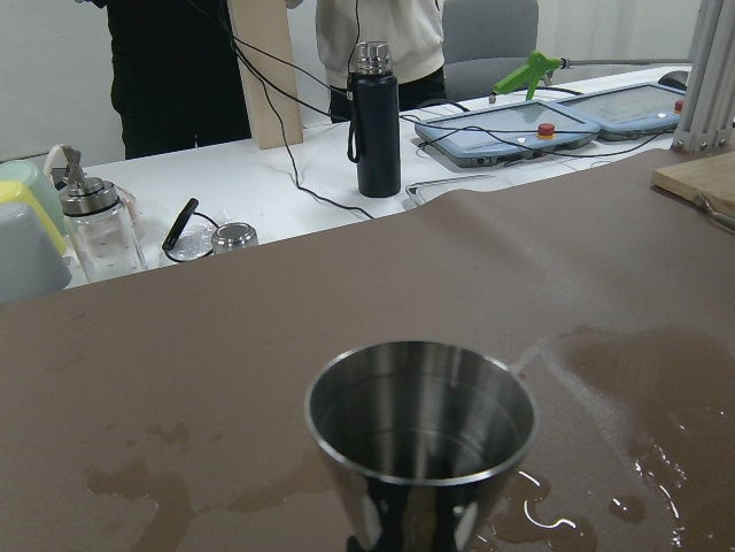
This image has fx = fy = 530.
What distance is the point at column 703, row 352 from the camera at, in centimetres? 36.5 cm
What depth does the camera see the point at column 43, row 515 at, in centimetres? 28.8 cm
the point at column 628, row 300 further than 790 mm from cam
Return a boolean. false
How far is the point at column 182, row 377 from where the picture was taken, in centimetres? 37.5 cm
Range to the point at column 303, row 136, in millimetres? 1153 mm
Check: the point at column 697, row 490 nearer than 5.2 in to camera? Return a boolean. false
